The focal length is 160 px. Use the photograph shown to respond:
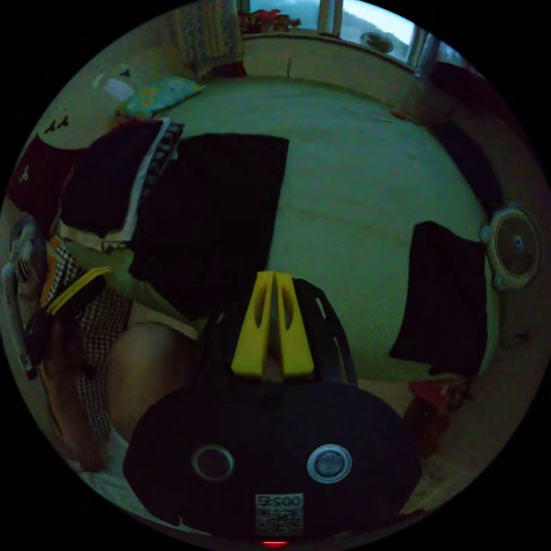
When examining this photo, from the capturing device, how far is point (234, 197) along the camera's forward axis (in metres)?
0.322

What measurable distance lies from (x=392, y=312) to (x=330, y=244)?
0.183 m

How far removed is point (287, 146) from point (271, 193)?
19.3 cm

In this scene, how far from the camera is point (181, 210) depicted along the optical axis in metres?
0.319

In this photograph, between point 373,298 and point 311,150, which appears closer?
point 373,298

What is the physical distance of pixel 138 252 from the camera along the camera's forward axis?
0.302 meters

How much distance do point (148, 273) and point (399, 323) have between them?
1.775 ft

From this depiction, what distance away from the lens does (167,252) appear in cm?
30.0

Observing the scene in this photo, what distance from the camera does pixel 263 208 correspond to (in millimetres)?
316

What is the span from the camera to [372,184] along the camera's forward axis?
33.4 cm

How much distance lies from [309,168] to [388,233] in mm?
247

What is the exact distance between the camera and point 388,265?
0.283m

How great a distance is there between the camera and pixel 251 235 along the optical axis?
0.303 meters

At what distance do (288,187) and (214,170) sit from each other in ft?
0.663

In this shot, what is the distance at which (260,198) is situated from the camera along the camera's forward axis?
32.1 centimetres

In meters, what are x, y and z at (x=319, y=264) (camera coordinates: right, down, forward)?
(0.077, -0.028, 0.286)

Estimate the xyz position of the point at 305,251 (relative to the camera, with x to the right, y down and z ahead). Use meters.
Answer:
(0.052, -0.053, 0.293)

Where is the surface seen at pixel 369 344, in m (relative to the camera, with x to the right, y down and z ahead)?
(0.166, 0.115, 0.246)

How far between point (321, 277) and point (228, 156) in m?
0.403
